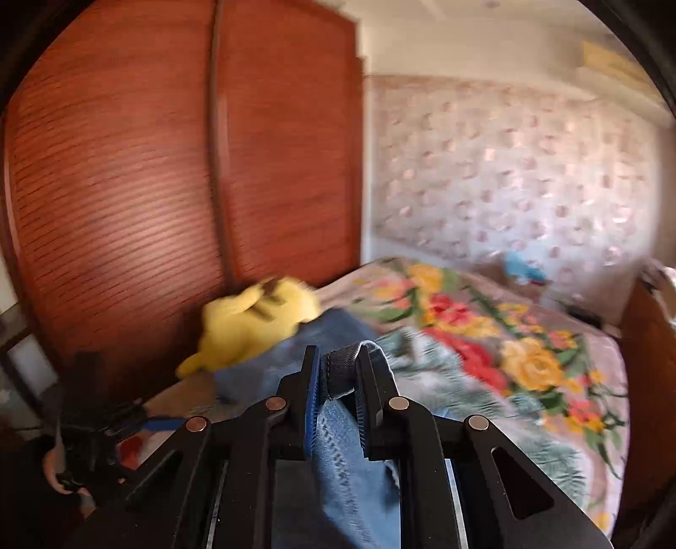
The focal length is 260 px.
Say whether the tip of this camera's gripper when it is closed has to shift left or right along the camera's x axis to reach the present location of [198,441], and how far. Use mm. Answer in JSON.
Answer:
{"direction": "left", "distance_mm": 39}

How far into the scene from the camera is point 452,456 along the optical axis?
63mm

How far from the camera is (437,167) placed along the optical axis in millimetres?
1736

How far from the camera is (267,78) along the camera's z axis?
0.650 m

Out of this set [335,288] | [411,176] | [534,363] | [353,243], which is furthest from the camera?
[411,176]

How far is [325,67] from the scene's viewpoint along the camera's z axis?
795 millimetres

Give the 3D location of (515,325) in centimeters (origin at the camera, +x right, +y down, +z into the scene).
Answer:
(82.5, 16.3, 98.8)

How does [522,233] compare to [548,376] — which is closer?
[548,376]

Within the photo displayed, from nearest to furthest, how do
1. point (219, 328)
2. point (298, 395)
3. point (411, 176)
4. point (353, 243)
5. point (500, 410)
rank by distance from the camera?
point (298, 395)
point (500, 410)
point (219, 328)
point (353, 243)
point (411, 176)

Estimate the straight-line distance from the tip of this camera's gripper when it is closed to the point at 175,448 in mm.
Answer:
89

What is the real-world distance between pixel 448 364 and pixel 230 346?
0.639 meters

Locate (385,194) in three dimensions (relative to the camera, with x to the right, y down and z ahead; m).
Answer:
(0.424, -0.812, 2.114)

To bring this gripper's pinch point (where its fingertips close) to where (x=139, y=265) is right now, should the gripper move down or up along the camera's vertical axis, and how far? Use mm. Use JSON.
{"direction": "up", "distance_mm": 104}

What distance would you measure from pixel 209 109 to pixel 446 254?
6.266 ft

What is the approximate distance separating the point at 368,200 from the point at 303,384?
2.335 meters

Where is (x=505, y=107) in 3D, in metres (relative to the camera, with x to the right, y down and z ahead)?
(1.186, -1.270, 1.200)

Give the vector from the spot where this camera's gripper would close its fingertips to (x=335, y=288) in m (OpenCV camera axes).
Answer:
(-0.002, -0.041, 1.023)

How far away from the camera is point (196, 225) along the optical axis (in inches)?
26.88

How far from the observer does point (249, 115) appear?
0.669m

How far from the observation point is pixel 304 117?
83.6cm

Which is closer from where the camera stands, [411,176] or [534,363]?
[534,363]

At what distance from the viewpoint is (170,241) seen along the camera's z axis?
632 millimetres

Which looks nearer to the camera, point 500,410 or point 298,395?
point 298,395

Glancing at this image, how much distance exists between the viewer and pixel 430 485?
1.80 inches

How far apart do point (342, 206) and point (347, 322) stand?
811 millimetres

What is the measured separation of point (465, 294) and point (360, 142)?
0.910m

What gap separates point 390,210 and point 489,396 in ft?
6.350
